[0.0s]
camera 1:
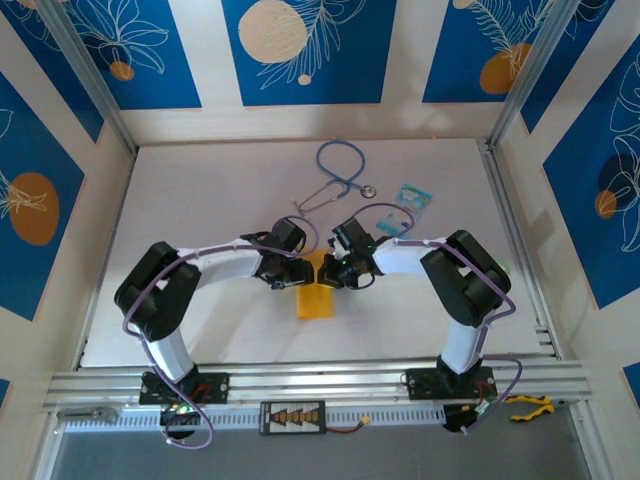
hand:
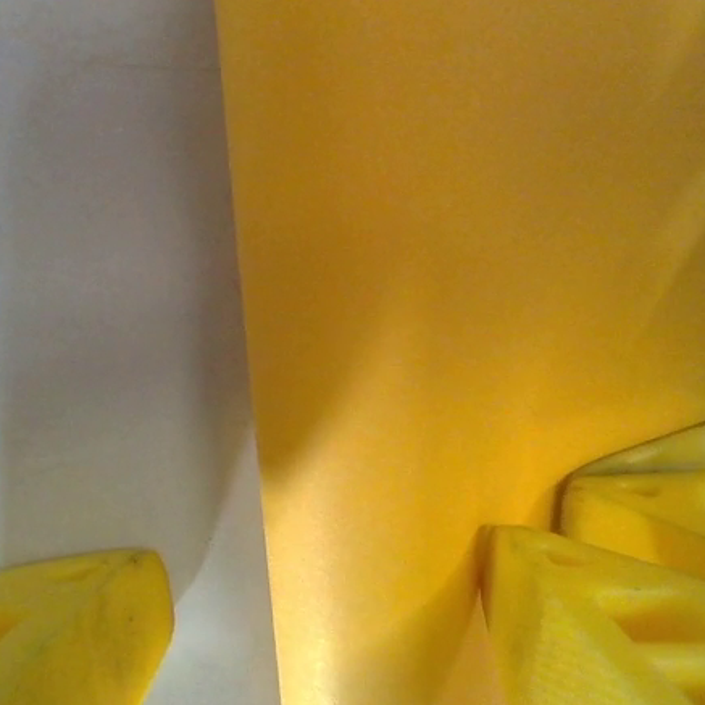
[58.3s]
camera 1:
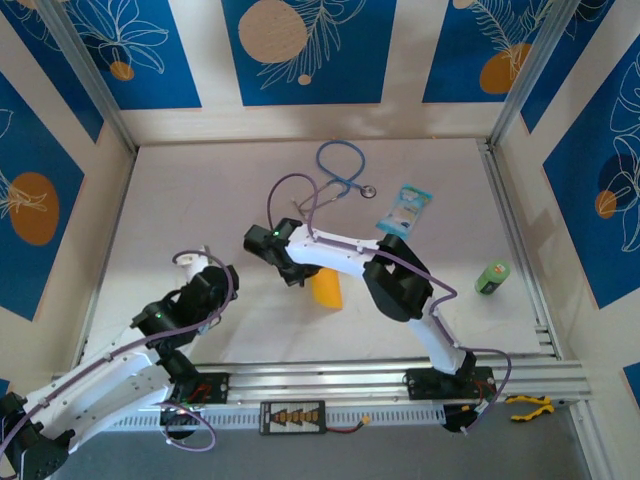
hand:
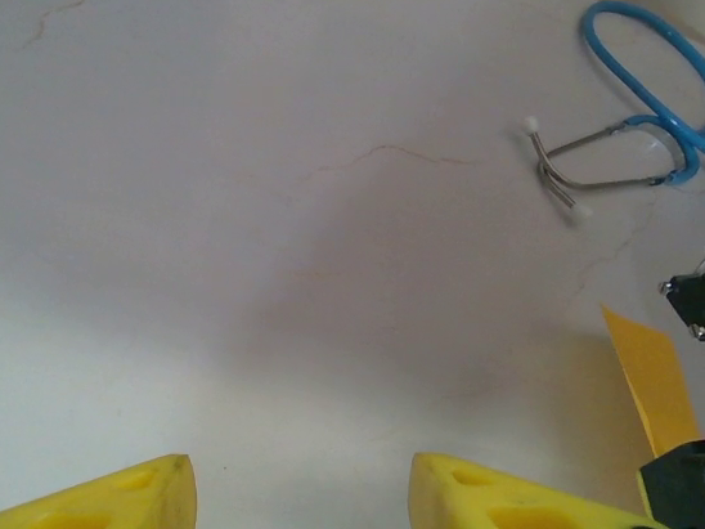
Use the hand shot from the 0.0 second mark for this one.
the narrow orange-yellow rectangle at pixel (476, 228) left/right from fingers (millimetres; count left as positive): -22
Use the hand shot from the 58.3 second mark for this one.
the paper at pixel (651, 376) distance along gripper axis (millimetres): 177
